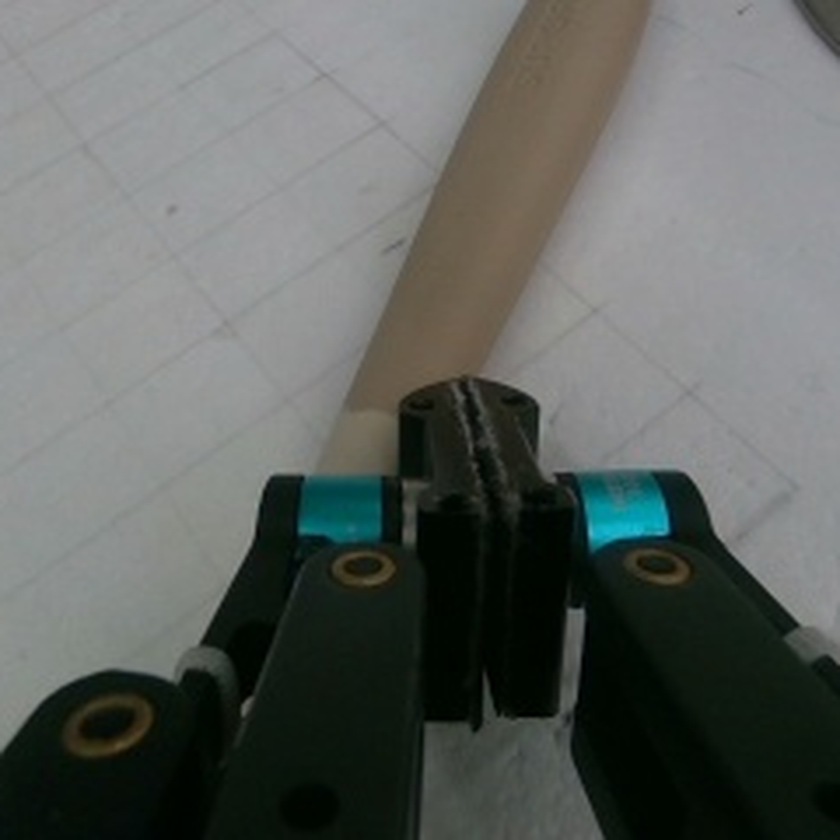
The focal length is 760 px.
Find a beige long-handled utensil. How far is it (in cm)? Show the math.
Location: (547, 96)
Endpoints: (427, 210), (535, 260)
Size in pixels = sqrt((535 - 427)^2 + (260 - 210)^2) = 119 px
Physical size: about 1.6 cm
Distance = focal length * physical size / size in pixels = 760 * 1.6 / 119 = 10.2 cm
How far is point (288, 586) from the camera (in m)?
0.07
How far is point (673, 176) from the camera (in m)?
0.13
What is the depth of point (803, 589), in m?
0.10
